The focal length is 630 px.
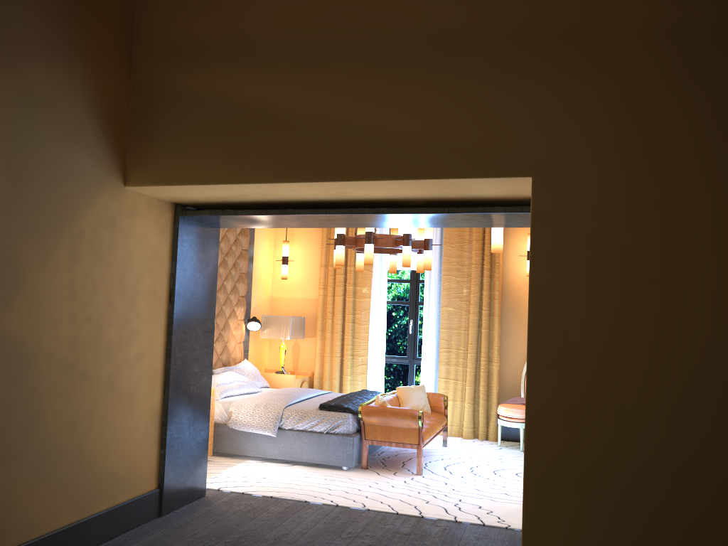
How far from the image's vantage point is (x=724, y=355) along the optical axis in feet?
9.70

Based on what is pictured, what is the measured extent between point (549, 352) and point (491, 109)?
131 cm

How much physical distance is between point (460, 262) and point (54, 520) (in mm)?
5628

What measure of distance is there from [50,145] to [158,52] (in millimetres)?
1003

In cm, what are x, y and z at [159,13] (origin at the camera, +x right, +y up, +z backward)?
(-129, 172, -398)

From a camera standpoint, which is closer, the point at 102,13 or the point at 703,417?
the point at 703,417

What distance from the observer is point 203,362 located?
4854mm

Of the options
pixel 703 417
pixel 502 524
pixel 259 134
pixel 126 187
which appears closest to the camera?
pixel 703 417

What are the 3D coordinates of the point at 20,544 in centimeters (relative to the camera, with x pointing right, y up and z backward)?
(-177, -133, -325)

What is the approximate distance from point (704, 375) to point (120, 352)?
10.8 ft

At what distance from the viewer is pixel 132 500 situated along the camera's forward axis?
13.4ft

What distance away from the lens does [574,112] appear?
10.6 feet

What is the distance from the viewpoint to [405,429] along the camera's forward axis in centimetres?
590

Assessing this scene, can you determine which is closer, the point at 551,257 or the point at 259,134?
the point at 551,257

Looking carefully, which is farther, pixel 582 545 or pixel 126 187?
pixel 126 187

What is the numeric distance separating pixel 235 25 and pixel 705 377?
10.6 feet

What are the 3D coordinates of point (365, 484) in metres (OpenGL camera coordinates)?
(0.02, -1.71, -5.44)

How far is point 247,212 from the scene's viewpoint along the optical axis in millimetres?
4335

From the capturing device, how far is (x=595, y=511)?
3075 millimetres

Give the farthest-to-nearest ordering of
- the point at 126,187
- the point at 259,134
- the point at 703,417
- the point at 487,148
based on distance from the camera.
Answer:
the point at 126,187, the point at 259,134, the point at 487,148, the point at 703,417

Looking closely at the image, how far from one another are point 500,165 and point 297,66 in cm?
134

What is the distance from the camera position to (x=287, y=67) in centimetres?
370

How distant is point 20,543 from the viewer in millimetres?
3256
